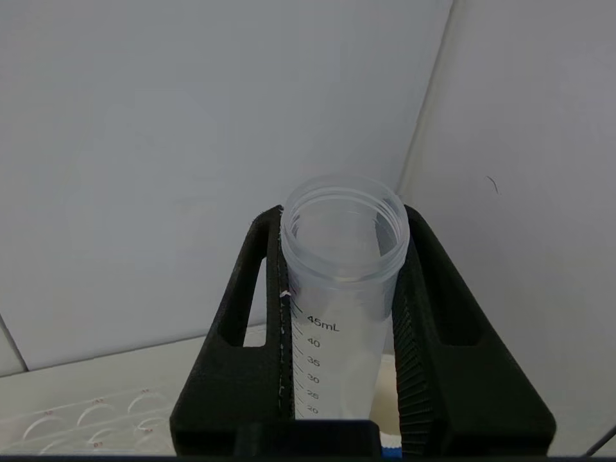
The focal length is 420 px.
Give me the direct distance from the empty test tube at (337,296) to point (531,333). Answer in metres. 0.261 m
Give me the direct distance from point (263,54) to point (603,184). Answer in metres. 0.248 m
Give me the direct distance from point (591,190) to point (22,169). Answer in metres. 0.394 m
